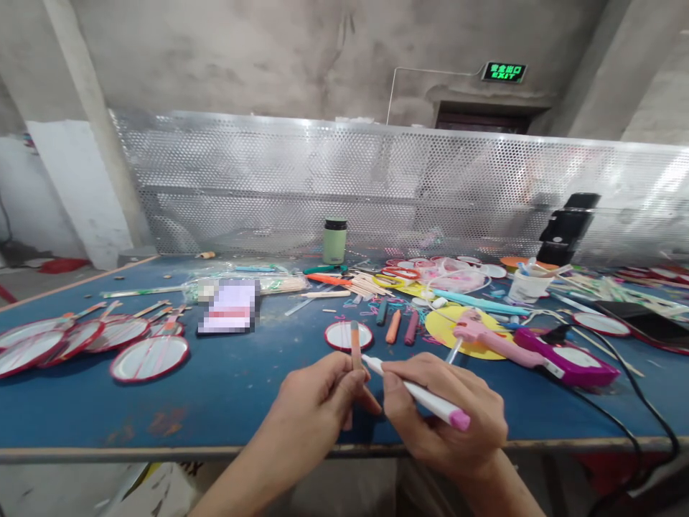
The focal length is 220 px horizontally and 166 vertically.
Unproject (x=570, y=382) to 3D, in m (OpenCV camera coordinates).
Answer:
(0.274, 0.199, 0.268)

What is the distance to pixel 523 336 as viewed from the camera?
1.101 ft

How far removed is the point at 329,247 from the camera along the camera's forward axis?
688 millimetres

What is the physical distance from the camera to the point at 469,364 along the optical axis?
0.296 meters

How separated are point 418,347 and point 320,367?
18.7cm

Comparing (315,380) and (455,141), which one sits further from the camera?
(455,141)

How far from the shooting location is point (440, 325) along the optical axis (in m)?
0.380

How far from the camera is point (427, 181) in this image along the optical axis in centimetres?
69.7

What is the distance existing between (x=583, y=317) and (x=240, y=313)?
0.647 m

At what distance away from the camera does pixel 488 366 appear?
0.294 meters

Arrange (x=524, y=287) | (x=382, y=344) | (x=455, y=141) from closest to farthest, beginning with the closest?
(x=382, y=344), (x=524, y=287), (x=455, y=141)

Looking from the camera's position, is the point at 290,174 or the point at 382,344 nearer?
the point at 382,344

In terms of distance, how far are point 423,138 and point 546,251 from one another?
2.004ft

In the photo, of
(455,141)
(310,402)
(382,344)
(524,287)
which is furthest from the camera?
(455,141)

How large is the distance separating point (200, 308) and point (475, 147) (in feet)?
2.818

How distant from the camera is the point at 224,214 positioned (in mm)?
698

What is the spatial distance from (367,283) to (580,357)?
37.2 centimetres

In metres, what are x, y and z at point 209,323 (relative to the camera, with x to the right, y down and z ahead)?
(-0.202, 0.129, 0.333)

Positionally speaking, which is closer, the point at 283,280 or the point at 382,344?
the point at 382,344

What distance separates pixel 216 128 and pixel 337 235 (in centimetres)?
46.3

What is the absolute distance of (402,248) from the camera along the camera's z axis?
3.007ft

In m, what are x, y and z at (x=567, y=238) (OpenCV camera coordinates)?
(0.674, -0.081, 0.673)

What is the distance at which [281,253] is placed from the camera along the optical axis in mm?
777
